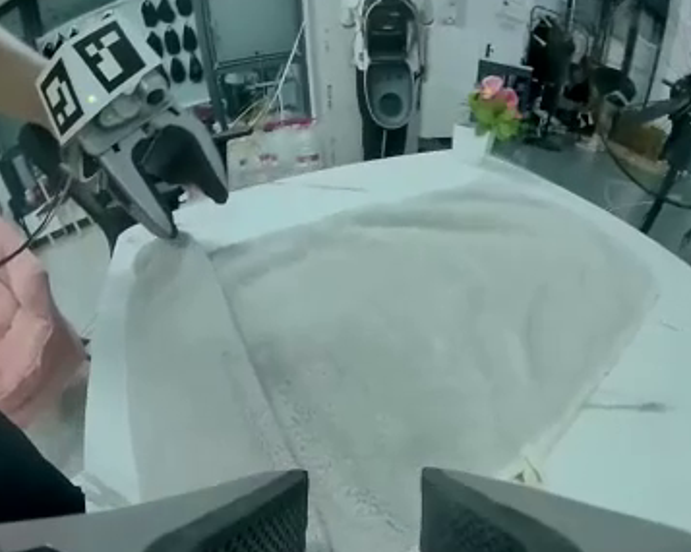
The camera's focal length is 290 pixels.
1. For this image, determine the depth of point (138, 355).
21.0 cm.
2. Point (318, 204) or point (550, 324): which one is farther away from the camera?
Point (318, 204).
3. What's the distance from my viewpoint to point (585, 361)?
17.7 cm.
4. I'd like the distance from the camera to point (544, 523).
4.7 cm.
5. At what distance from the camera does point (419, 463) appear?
13.5 cm.
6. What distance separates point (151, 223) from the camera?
25.3 cm.
